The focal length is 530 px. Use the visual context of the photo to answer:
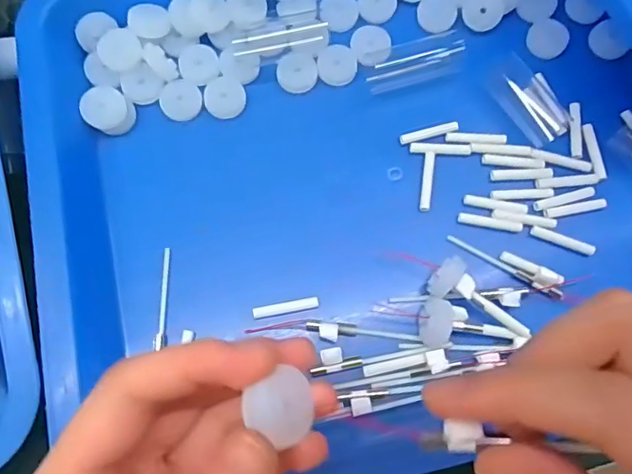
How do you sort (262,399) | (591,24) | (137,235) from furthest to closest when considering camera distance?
(591,24) → (137,235) → (262,399)

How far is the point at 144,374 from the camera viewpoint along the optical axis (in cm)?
13.7

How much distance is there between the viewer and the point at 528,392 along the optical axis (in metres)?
0.125

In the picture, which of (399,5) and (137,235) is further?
(399,5)

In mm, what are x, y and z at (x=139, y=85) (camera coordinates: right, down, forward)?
(-90, -77, 270)

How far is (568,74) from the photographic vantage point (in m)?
0.282

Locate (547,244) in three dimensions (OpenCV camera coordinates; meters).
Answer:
(0.111, 0.004, 0.254)

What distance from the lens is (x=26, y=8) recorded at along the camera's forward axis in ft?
0.831

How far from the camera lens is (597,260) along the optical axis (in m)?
0.252

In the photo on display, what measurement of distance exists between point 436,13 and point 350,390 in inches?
8.02

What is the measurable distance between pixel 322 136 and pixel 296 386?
0.532 feet

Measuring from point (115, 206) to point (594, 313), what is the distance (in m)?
0.211

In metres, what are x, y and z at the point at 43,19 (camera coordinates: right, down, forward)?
(-0.131, -0.105, 0.255)

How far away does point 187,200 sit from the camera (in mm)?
266

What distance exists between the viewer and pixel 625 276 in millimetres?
251

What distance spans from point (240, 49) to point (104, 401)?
0.198 m

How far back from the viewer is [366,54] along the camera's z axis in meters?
0.279

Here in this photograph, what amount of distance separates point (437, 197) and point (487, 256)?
0.037m

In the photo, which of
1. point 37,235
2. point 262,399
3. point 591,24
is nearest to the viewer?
point 262,399

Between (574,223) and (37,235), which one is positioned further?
(574,223)

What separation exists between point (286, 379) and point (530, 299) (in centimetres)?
15.4

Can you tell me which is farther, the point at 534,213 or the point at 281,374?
the point at 534,213

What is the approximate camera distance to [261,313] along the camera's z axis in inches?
9.55
